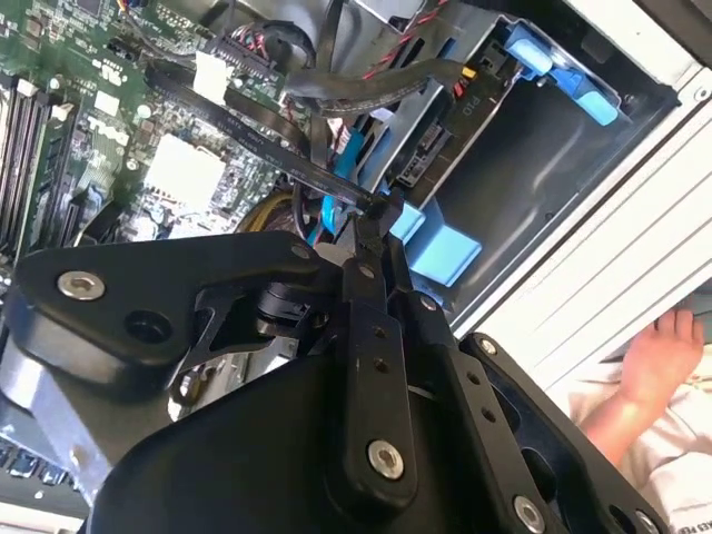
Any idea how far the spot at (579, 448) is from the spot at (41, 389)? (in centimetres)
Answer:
9.7
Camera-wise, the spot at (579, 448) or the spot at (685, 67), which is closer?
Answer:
spot at (579, 448)
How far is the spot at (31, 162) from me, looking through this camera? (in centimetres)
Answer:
28.5
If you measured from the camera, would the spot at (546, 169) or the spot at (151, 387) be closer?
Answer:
spot at (151, 387)
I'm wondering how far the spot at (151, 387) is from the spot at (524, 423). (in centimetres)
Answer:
7.9
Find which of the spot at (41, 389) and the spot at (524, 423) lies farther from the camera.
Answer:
spot at (524, 423)
